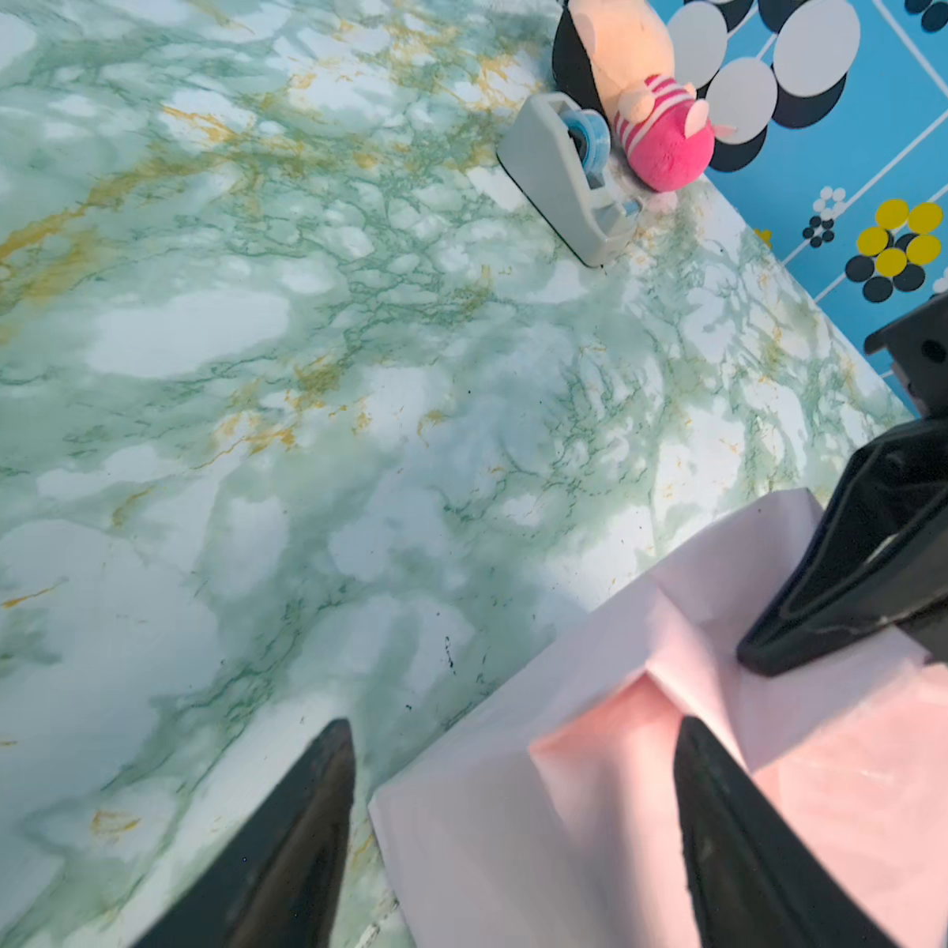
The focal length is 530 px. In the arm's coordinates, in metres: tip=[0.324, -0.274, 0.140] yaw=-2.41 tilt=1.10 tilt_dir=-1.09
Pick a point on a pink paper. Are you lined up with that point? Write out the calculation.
Pink paper: at (861, 784)
Going straight down, the gripper lands at: (347, 780)
Gap right in the picture ≈ 0.076 m
Gap up in the picture ≈ -0.005 m
Picture right, in the arm's axes = (cos(yaw), sin(yaw)) = (cos(-2.41), sin(-2.41)) = (-0.744, -0.668)
Picture up, in the arm's axes = (-sin(yaw), cos(yaw)) = (0.668, -0.744)
Move = gap right × picture right + gap up × picture up = 0.076 × (-0.744, -0.668) + (-0.005) × (0.668, -0.744) = (-0.060, -0.047) m
Goal = tip + move = (0.324, -0.274) + (-0.060, -0.047) = (0.264, -0.321) m
Length of the move = √((-0.060)² + (-0.047)²) = 0.076 m
Lined up (within 0.02 m)? 0.076 ≥ 0.02, so no
